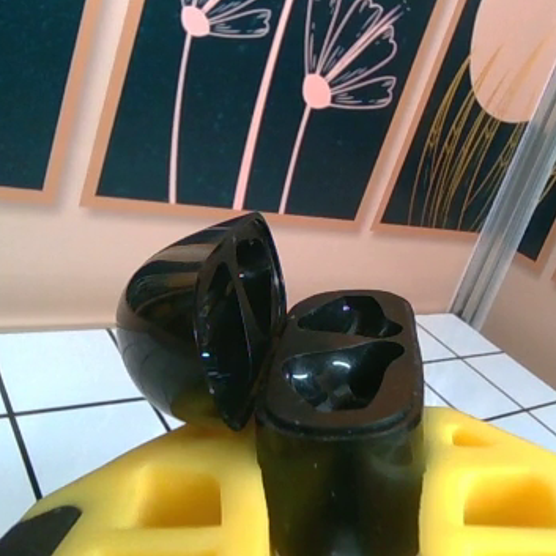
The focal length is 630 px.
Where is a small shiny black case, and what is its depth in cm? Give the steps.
Pixel: (322, 446)
Edge pixels: (257, 438), (422, 438)
Apparent span = 422 - 257 = 165 px
Actual span: about 1.9 cm
Depth = focal length * actual span / apparent span = 630 * 1.9 / 165 = 7.3 cm
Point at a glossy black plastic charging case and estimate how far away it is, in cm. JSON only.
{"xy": [203, 307], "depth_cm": 7.5}
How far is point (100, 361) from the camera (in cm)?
50.6
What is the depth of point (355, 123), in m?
0.676
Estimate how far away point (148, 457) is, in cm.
7.2
